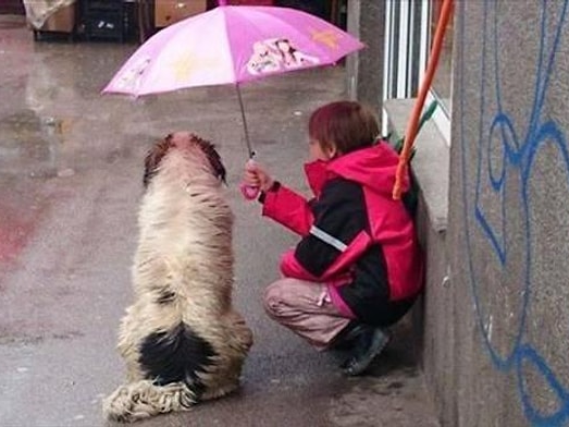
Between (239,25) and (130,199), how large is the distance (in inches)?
133

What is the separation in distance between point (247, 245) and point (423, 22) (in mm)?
1510

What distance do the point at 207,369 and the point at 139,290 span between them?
1.22 feet

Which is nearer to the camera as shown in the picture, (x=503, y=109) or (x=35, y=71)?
(x=503, y=109)

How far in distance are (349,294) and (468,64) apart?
1.08 m

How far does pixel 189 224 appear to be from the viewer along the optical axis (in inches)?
174

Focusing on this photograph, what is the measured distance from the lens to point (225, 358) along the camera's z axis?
4417mm

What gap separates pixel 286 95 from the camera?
11573 millimetres

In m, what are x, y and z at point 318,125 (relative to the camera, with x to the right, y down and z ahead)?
(0.13, -0.33, 4.60)

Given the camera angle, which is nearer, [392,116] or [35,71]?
[392,116]

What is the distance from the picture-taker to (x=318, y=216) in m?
4.51

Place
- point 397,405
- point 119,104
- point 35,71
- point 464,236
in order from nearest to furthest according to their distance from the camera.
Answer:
point 464,236, point 397,405, point 119,104, point 35,71

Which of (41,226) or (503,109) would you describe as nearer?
(503,109)

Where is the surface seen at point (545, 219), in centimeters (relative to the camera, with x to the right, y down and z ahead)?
(56, 1, 265)

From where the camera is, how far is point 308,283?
182 inches

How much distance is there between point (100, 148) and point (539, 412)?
22.0 feet

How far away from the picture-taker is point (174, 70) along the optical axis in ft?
13.9

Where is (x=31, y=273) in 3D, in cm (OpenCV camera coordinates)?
(-126, 30, 620)

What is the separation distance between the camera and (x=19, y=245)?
669 cm

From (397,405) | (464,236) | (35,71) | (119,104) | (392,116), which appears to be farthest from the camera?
(35,71)

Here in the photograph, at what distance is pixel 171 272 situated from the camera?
14.3 feet

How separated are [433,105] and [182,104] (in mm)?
5838

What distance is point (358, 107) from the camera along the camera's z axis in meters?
4.62
